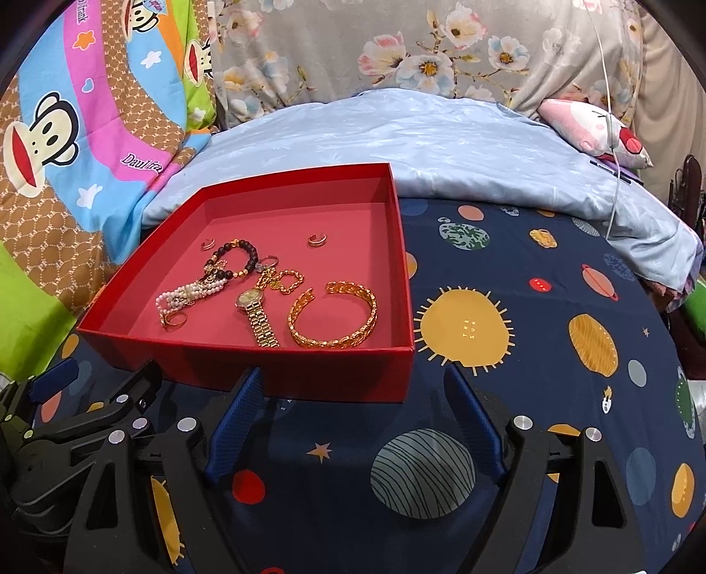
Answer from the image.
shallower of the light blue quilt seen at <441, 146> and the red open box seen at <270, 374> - The red open box
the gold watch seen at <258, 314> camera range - 7.2 in
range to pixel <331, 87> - 32.0 in
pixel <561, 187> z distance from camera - 10.7 in
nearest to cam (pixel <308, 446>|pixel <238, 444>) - Pixel <238, 444>
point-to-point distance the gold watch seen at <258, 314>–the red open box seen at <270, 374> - 2.8 in
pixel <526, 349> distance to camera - 5.9 in
